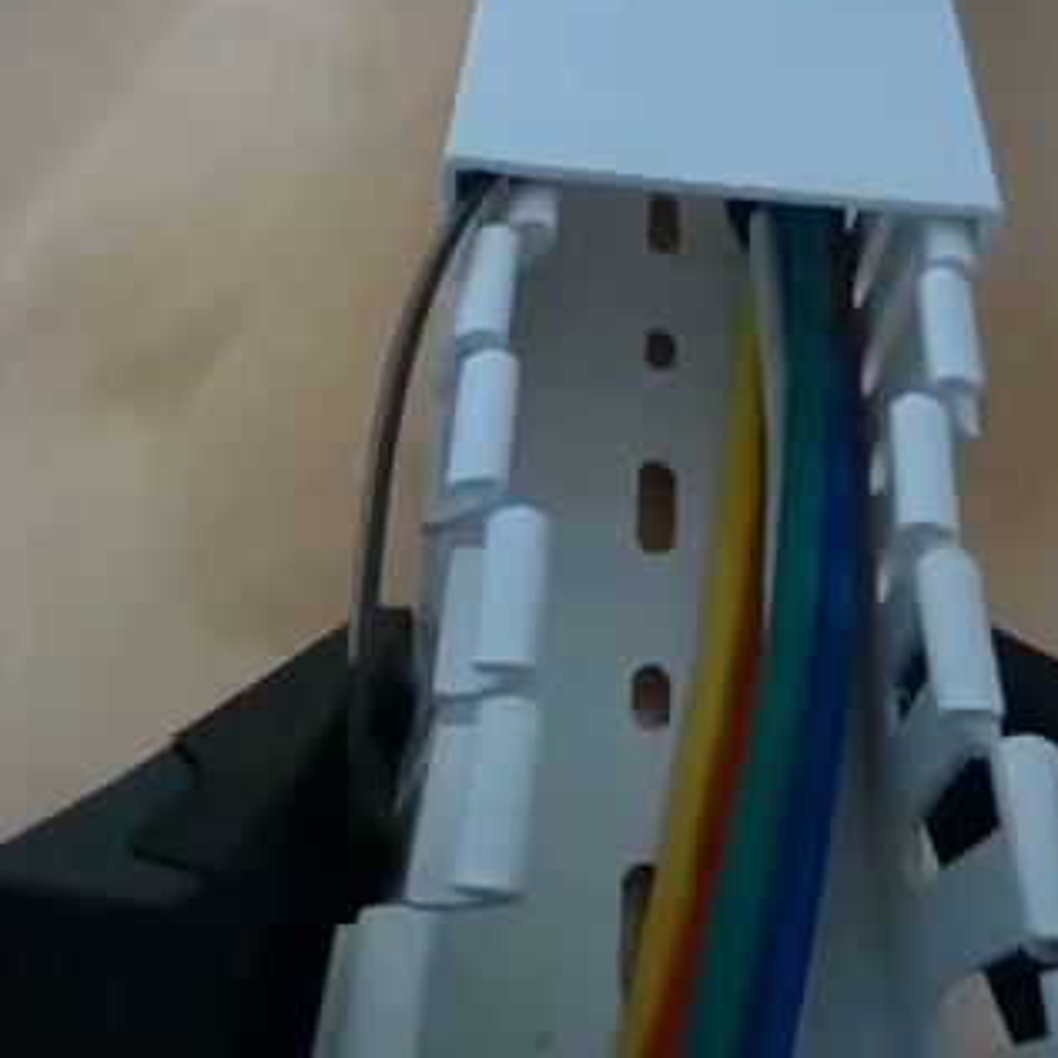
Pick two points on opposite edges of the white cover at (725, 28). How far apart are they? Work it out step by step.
True span ≈ 5.5 cm
Edges: (473, 16), (961, 41)
Apparent span = √((961 - 473)² + (41 - 16)²) = 489 px
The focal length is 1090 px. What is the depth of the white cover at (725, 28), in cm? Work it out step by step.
Distance = focal length · true span / apparent span = 1090 · 5.5 / 489 = 12.3 cm
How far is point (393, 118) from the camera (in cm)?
19.8
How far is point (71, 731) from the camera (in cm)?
13.0
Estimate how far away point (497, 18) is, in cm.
11.7
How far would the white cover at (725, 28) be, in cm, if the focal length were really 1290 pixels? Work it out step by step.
Distance = focal length · true span / apparent span = 1290 · 5.5 / 489 = 14.5 cm
